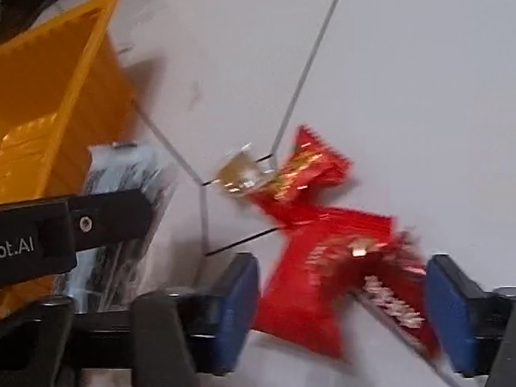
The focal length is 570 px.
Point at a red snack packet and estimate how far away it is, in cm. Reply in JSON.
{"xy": [326, 255], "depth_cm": 21.8}
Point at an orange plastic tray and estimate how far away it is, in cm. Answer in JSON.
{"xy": [16, 122], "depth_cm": 43.4}
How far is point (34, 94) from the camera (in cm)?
41.0
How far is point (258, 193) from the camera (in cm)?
26.6
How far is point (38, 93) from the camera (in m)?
0.41
